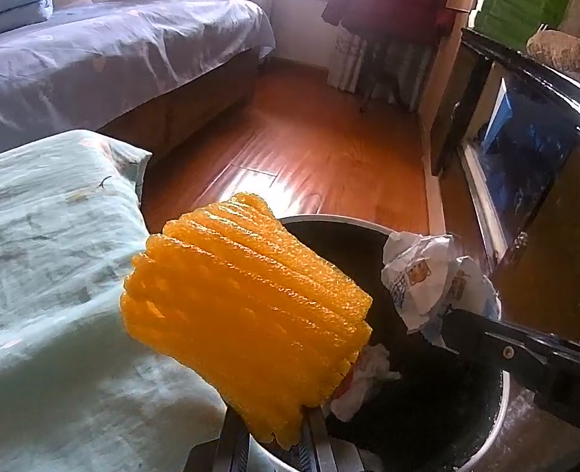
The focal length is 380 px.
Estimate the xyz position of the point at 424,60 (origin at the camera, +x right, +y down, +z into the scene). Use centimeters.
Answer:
(76.5, -104.9, 191.2)

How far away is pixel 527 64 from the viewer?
0.58 metres

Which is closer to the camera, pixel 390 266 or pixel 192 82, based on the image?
pixel 390 266

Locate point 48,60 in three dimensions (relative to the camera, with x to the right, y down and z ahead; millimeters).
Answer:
(-420, -348, 527)

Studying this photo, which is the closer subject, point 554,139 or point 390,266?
point 390,266

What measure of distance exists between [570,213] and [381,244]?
0.29 m

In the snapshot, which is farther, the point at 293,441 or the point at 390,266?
the point at 390,266

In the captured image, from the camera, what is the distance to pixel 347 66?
209.2 cm

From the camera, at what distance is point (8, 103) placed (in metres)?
0.45

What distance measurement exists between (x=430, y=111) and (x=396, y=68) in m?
0.60

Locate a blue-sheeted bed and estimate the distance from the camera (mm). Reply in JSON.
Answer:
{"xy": [36, 75], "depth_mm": 501}

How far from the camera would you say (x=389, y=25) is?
169.2 cm

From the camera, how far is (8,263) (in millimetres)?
174

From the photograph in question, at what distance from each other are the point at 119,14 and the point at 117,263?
0.88m

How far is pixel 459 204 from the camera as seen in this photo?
87.7cm

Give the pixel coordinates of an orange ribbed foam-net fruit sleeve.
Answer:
(250, 319)

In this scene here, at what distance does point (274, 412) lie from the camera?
9.2 cm

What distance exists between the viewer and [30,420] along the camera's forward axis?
112 millimetres

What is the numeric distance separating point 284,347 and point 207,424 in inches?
2.19
